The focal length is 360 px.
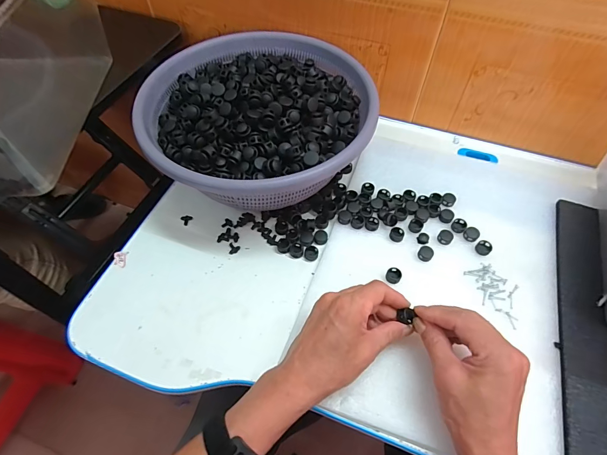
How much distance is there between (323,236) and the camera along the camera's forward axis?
450 millimetres

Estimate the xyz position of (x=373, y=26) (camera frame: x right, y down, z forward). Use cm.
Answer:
(9.3, -27.2, 48.1)

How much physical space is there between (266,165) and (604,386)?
1.281 ft

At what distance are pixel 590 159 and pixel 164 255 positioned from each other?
59.3 cm

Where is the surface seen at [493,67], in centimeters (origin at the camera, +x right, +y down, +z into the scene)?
(24.8, -21.0, 46.7)

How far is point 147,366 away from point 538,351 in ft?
1.32

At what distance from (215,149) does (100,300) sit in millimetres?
221

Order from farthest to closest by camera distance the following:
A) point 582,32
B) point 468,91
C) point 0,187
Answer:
point 468,91 > point 582,32 > point 0,187

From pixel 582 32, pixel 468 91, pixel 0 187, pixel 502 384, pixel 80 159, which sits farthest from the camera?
pixel 80 159

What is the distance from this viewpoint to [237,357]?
373mm

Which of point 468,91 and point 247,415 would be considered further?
point 468,91

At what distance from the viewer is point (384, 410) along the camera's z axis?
33.6cm

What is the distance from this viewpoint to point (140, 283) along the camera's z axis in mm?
423

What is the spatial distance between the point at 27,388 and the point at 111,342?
2.263 feet

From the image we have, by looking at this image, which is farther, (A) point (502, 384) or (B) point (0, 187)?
(B) point (0, 187)

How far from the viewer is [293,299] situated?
1.331ft

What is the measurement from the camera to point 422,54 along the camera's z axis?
488 mm

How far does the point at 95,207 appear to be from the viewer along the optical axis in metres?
1.23

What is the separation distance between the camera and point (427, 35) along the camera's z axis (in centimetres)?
46.7

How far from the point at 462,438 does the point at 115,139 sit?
639mm

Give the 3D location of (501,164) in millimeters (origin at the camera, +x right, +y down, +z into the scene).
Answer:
(286, -92, 518)

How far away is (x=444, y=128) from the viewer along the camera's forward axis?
562 millimetres

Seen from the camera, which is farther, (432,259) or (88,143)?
(88,143)
